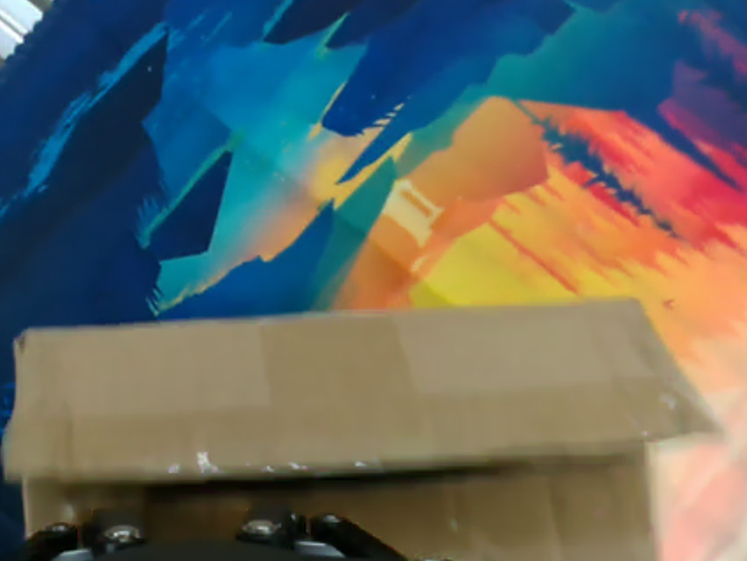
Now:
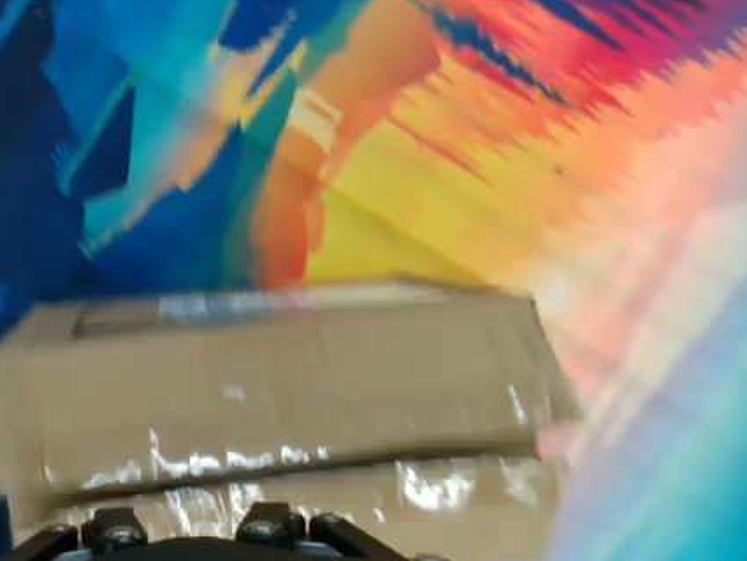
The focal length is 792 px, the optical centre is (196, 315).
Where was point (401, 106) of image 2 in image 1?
[503, 212]
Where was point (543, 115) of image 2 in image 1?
[653, 244]
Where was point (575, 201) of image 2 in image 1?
[683, 338]
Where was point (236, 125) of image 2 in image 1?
[328, 205]
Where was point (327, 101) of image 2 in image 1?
[426, 195]
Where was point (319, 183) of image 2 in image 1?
[410, 276]
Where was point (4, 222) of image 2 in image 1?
[77, 266]
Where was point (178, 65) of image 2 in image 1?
[279, 139]
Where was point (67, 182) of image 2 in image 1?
[148, 235]
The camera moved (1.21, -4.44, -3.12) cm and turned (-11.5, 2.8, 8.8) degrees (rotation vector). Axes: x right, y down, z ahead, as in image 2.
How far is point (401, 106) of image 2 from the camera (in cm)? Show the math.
Match in image 1: (503, 212)
Lens distortion: small
With the camera's turn undone = (503, 212) rotated by (11.5, -2.8, -8.8) degrees = (442, 2)
Parallax in y = 2 − 106 = -104 px
Pixels from centre = 2 − 315 = -313 px
Depth = (focal length × move down − pixels from centre × move ahead) / parallax = (792 × (-4.44) − (-313) × (-3.12)) / (-104) = (-3516.48 − 976.56) / (-104) = -4493.04 / (-104) = 43.2 cm
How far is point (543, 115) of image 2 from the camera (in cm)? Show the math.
Match in image 1: (653, 244)
Lens distortion: small
With the camera's turn undone = (653, 244) rotated by (11.5, -2.8, -8.8) degrees = (594, 14)
Parallax in y = 14 − 115 = -101 px
Pixels from centre = 14 − 315 = -301 px
Depth = (focal length × move down − pixels from centre × move ahead) / parallax = (792 × (-4.44) − (-301) × (-3.12)) / (-101) = (-3516.48 − 939.12) / (-101) = -4455.6 / (-101) = 44.1 cm
